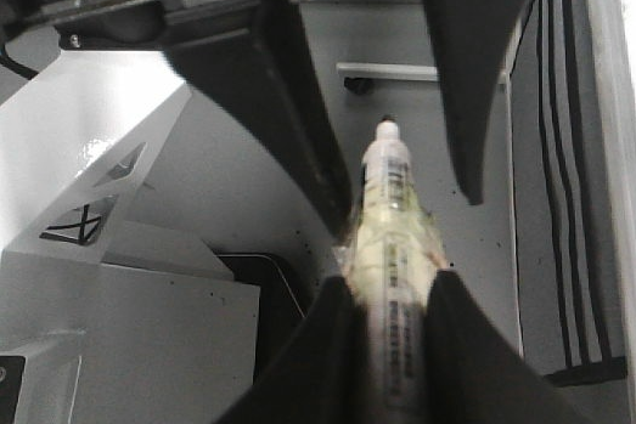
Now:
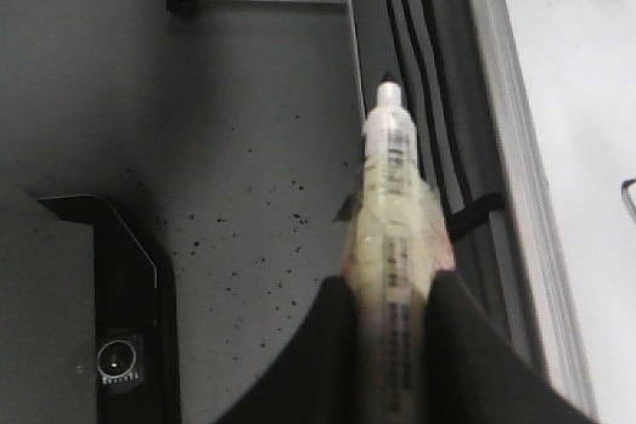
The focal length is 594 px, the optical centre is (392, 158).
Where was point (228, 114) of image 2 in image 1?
hidden
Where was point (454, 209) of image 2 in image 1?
[592, 358]
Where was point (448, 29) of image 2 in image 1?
[595, 170]
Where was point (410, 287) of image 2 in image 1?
moved
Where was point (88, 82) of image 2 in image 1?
hidden
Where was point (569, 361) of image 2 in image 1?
out of view
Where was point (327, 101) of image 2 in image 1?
[484, 180]
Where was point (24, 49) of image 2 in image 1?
[226, 118]
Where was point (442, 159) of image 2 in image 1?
[582, 299]
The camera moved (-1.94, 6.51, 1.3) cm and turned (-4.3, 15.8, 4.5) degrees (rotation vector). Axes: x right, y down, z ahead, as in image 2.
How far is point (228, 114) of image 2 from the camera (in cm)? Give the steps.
Same point in image 1: hidden, so can't triangulate
Depth by eye: about 114.4 cm
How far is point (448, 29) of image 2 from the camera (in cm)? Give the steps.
Same point in image 1: (595, 170)
Lens distortion: small
Corrected for the turn = (595, 170) rotated by (4.3, -15.8, -4.5) degrees = (423, 117)
Shift in y = 117 - 29 = 88 px
Pixels from centre = 117 - 158 = -41 px
Depth = (focal length * move down - pixels from centre * move ahead) / shift = (594 * 6.51 - (-41) * 1.3) / 88 = (3866.94 - (-53.3)) / 88 = 3920.24 / 88 = 44.5 cm
